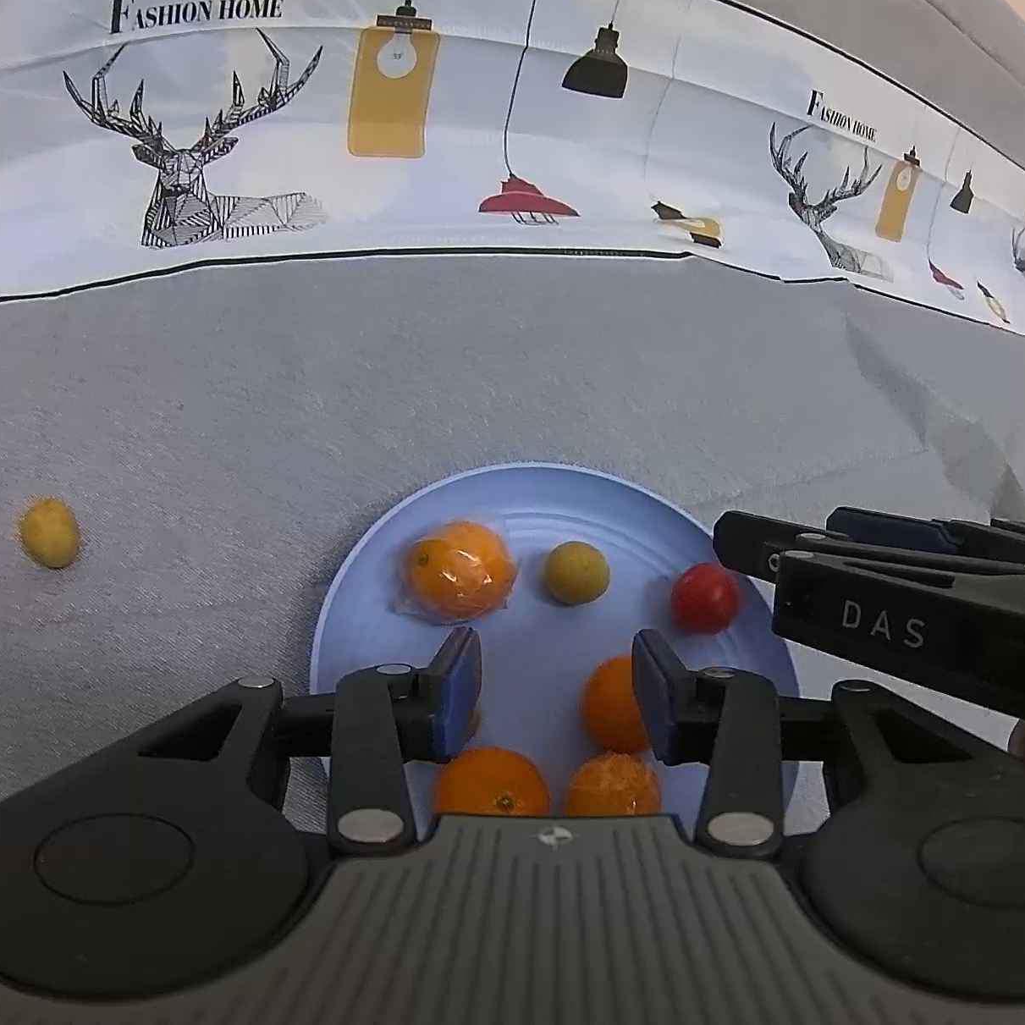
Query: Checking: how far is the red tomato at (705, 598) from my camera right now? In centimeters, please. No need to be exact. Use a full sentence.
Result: The camera is separated from the red tomato at (705, 598) by 27 centimeters.
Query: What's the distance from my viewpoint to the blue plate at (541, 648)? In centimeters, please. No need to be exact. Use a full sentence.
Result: The blue plate at (541, 648) lies at roughly 25 centimeters from the camera.
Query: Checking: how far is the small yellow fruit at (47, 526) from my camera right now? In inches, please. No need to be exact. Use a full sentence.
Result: The range from the camera to the small yellow fruit at (47, 526) is 7 inches.
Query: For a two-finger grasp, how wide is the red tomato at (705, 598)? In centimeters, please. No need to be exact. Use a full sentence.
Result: The width across the red tomato at (705, 598) works out to 3 centimeters.
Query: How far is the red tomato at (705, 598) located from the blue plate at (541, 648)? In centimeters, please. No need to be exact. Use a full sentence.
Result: distance from the red tomato at (705, 598) to the blue plate at (541, 648) is roughly 7 centimeters
